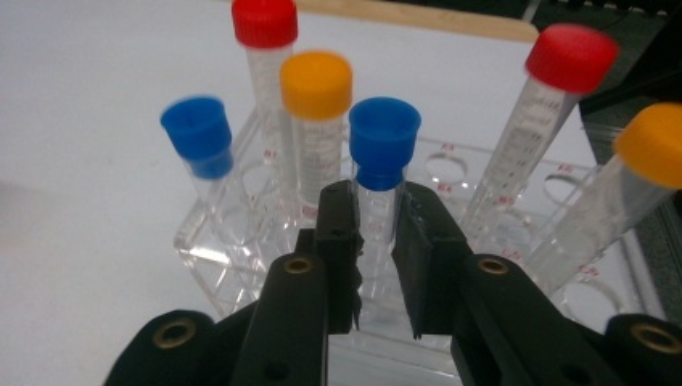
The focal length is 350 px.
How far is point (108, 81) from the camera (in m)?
0.290
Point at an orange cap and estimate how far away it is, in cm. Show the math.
Pixel: (647, 145)
Opposite edges: (648, 108), (648, 179)
Size in pixels = 179 - 108 = 71 px
True size ≈ 1.9 cm
Distance from the camera = focal length · true size / size in pixels = 350 · 1.9 / 71 = 9.4 cm
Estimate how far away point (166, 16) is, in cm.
36.2
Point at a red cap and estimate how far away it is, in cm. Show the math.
Pixel: (575, 52)
Opposite edges: (538, 40), (604, 73)
Size in pixels = √((604 - 538)² + (73 - 40)²) = 74 px
True size ≈ 2.0 cm
Distance from the camera = focal length · true size / size in pixels = 350 · 2.0 / 74 = 9.5 cm
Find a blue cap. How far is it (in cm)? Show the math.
Pixel: (385, 118)
Opposite edges: (385, 97), (385, 190)
Size in pixels = 190 - 97 = 93 px
True size ≈ 2.0 cm
Distance from the camera = focal length · true size / size in pixels = 350 · 2.0 / 93 = 7.5 cm
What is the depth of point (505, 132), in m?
0.128
